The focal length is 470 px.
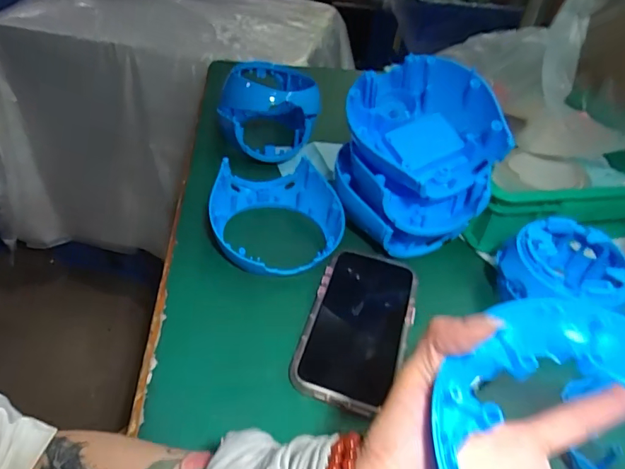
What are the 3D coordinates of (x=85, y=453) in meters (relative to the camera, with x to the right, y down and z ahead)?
(-0.126, 0.121, 0.254)

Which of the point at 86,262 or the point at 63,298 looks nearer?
the point at 63,298

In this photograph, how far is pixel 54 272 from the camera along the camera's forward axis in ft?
5.014

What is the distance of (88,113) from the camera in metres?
1.145

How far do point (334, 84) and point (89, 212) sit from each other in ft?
2.695

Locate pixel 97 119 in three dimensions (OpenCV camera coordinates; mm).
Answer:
(-557, -297, 1156)

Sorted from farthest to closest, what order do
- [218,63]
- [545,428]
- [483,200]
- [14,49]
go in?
[14,49], [218,63], [483,200], [545,428]

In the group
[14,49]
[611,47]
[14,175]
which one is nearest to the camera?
[611,47]

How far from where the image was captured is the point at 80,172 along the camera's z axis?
1.279 meters

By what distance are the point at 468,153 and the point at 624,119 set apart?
0.222m

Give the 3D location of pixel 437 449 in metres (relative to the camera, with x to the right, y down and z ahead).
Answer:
(0.050, 0.087, 0.201)

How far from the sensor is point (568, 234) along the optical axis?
18.21 inches

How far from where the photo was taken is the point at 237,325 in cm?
74.1

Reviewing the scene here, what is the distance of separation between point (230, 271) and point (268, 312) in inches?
3.36

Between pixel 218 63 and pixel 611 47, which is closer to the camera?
pixel 611 47

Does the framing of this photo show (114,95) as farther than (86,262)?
No

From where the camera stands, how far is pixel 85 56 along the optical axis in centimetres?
99.0

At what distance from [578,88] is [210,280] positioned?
1.915ft

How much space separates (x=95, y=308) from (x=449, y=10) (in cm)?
157.2

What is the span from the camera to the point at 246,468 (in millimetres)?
223

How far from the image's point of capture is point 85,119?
116.6 cm

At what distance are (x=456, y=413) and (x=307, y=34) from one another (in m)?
1.059

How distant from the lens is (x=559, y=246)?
477mm
